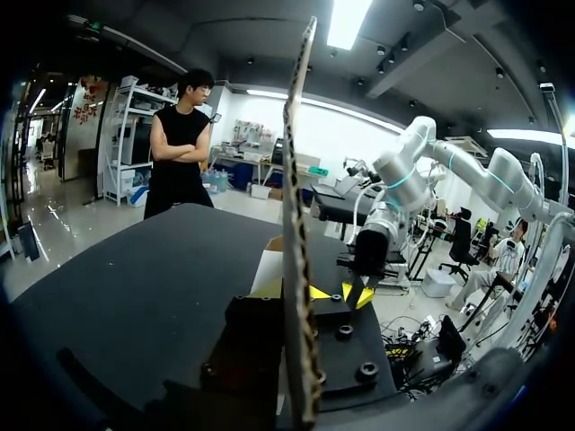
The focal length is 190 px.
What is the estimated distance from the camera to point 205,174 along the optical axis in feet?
11.26

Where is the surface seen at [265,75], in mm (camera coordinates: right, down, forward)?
(-586, -3359, 3829)

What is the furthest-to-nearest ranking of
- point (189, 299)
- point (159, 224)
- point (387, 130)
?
point (387, 130) → point (159, 224) → point (189, 299)

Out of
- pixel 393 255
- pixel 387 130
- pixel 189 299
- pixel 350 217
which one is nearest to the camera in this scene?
pixel 189 299

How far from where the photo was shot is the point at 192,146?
1.02 meters

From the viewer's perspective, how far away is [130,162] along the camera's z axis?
198.5cm

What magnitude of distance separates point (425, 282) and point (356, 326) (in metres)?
2.08

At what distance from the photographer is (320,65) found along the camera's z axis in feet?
10.78

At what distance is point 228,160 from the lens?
4402 mm

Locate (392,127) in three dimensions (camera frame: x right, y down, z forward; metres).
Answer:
(2.772, -2.258, 4.209)

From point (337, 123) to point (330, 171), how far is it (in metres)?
1.29

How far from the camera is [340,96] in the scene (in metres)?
3.86

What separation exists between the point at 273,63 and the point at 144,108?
3218 mm

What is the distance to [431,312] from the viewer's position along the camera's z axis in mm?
1284

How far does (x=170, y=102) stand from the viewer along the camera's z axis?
99.07 inches

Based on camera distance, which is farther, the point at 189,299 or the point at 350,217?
the point at 350,217

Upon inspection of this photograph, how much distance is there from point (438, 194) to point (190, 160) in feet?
20.38

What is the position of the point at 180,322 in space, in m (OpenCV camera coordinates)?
(-0.170, 0.175, 0.223)

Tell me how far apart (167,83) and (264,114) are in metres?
2.73

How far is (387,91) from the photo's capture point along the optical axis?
11.718ft

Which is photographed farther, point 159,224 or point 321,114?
point 321,114

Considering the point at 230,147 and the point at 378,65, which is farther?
the point at 230,147

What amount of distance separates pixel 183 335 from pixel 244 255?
0.28m
